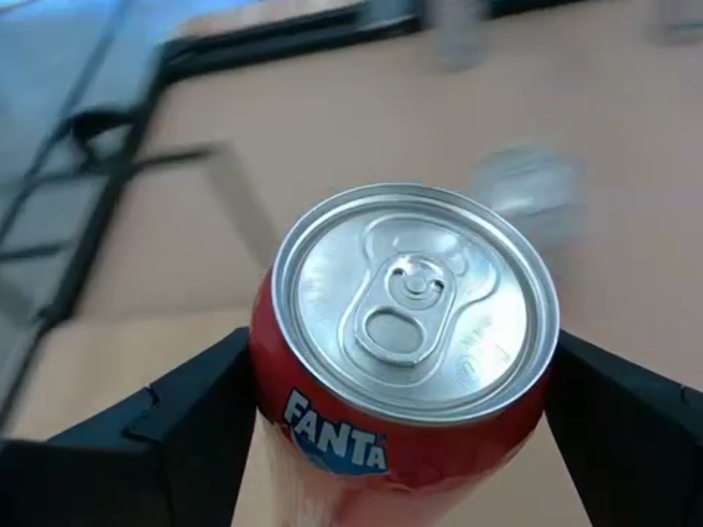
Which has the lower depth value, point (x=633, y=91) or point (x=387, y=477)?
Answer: point (x=387, y=477)
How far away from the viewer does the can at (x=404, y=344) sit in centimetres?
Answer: 7.5
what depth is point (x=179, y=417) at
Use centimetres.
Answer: 6.5
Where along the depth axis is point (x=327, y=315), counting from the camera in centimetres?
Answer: 7.3
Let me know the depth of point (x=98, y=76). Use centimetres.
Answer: 247.6
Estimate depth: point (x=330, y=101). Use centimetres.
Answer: 56.2
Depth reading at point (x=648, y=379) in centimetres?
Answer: 7.7
